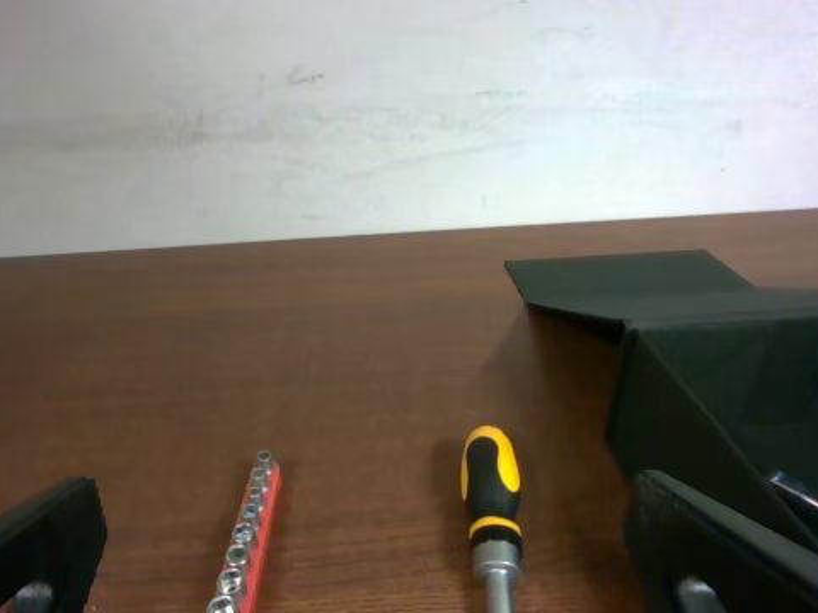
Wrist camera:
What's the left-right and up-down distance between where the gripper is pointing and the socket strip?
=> Left by 56 millimetres, then down by 144 millimetres.
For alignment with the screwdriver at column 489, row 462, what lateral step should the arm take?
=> Right by 64 millimetres.
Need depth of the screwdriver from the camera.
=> About 289 millimetres.
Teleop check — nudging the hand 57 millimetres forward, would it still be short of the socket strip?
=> Yes.
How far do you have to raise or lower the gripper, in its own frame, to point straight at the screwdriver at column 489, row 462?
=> Down by 127 millimetres.
